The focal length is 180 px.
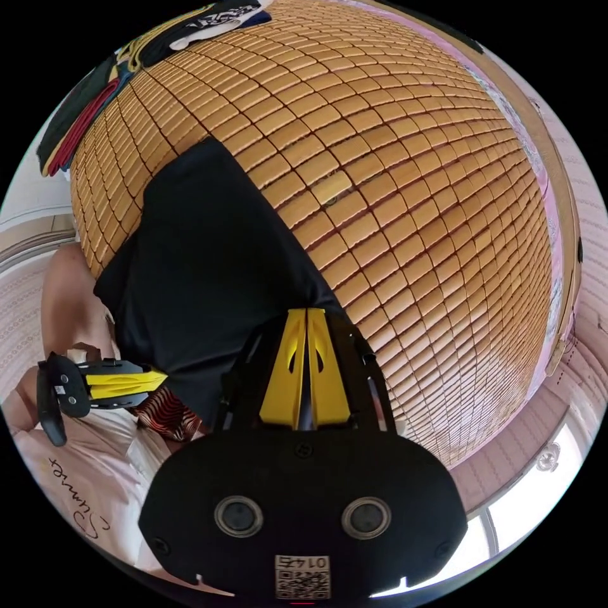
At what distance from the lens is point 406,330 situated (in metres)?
0.164

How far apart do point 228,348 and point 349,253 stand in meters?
0.134

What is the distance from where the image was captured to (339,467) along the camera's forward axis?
0.038 m

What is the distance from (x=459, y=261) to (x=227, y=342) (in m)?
0.250

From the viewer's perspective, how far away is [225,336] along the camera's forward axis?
149mm

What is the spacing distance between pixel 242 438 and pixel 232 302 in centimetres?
11.2

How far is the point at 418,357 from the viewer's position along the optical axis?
0.177 m

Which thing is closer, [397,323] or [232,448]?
[232,448]

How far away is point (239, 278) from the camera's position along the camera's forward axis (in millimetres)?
135

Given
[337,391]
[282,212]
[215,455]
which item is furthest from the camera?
[282,212]

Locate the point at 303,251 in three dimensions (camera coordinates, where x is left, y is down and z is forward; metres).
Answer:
(0.001, -0.043, 0.129)

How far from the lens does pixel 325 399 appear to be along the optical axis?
0.064m

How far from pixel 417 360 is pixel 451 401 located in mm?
152

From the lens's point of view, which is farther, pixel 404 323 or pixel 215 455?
pixel 404 323

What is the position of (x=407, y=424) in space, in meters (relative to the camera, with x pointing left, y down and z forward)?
(-0.163, 0.182, 0.220)

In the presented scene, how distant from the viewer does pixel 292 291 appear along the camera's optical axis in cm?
13.9

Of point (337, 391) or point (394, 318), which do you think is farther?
point (394, 318)

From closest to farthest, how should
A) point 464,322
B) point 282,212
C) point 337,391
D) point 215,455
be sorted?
point 215,455 → point 337,391 → point 282,212 → point 464,322

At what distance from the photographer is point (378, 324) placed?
6.27 inches

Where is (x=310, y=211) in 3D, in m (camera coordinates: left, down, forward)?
(-0.004, -0.075, 0.125)

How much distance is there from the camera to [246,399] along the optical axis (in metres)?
0.063

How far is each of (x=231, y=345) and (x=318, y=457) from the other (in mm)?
132

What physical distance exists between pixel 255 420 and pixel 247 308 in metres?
0.099
